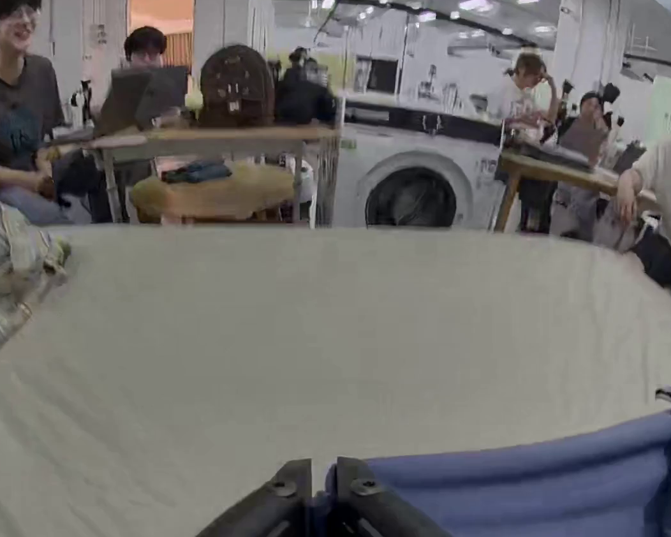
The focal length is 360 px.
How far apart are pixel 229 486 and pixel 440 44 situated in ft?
26.042

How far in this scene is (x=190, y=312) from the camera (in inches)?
20.28

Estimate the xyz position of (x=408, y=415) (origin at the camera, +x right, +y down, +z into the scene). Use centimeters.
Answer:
(8.6, 16.8, 39.1)

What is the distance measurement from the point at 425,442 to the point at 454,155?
105.5cm

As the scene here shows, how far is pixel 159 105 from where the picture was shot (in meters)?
1.185

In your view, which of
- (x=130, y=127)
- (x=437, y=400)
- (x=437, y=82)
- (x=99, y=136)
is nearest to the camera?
(x=437, y=400)

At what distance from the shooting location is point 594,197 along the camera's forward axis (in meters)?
2.046

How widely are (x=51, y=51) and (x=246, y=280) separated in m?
5.899

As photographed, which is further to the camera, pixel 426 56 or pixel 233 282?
pixel 426 56

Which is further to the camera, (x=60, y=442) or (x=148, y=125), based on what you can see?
(x=148, y=125)

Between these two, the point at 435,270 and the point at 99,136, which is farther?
the point at 99,136

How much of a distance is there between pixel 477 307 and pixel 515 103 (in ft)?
6.426

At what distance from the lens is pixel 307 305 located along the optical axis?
56.5cm

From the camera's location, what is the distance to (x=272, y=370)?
43.2 cm

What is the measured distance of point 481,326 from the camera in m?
0.558

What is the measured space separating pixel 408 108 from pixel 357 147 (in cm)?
21.1

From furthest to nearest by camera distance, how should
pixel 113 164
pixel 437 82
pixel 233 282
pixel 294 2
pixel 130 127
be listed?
pixel 437 82
pixel 294 2
pixel 113 164
pixel 130 127
pixel 233 282

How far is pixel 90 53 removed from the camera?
3.974 metres

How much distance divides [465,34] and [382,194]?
23.260ft

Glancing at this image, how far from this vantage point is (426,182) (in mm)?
1269

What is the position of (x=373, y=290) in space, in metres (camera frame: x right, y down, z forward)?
(0.066, 0.038, 0.626)

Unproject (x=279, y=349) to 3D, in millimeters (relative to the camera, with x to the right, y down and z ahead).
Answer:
(-74, 107, 470)

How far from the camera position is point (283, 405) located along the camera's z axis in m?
0.385
